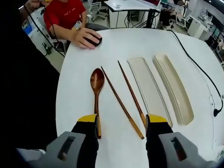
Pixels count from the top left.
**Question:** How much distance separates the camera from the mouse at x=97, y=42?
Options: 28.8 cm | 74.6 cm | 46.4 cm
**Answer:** 28.8 cm

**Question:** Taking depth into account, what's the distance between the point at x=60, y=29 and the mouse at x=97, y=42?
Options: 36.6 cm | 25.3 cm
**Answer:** 25.3 cm

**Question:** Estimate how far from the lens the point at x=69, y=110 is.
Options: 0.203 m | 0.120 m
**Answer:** 0.203 m

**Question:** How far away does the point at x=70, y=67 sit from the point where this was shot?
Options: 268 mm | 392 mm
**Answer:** 268 mm

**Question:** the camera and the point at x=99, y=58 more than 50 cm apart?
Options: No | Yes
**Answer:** No

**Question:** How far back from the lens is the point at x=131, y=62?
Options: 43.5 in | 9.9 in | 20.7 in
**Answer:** 9.9 in

